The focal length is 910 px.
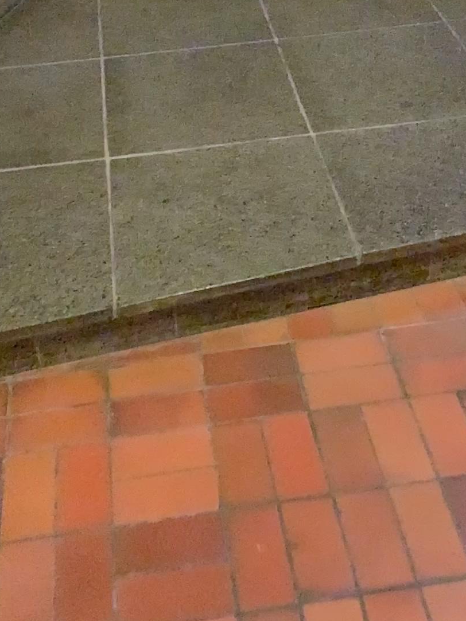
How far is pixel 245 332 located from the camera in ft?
6.77

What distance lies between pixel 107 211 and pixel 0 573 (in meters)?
0.88

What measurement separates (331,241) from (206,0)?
141 cm

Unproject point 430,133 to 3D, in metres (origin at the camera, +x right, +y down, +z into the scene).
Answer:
(0.52, -0.46, 2.36)

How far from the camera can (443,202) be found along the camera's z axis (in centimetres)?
213

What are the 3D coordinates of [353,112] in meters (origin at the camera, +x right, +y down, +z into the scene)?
(0.33, -0.54, 2.47)

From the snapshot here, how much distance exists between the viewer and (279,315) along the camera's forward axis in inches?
82.1

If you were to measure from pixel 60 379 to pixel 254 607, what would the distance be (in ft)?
2.22

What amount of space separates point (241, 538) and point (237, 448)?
207 millimetres

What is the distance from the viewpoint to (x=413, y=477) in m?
1.75

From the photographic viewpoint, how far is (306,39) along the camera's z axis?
2.82 meters

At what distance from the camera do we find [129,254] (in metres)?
2.05

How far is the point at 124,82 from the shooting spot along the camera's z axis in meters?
2.66

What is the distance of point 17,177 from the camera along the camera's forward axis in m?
2.31

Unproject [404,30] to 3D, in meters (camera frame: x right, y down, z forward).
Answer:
(0.55, -0.89, 2.83)

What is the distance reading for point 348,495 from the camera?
1735 millimetres
